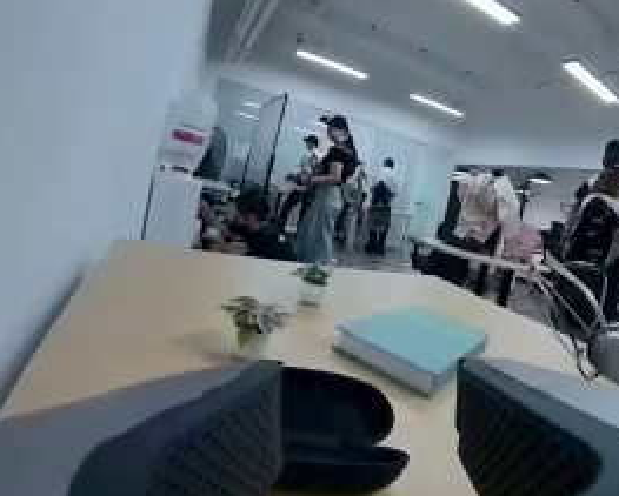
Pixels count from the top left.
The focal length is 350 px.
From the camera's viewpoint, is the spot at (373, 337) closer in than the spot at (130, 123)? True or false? true
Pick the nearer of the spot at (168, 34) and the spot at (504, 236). spot at (168, 34)
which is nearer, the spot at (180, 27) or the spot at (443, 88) spot at (180, 27)
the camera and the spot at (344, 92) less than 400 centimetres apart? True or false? false
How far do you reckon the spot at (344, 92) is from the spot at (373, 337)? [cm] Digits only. 526
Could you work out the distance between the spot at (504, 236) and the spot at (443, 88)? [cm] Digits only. 375
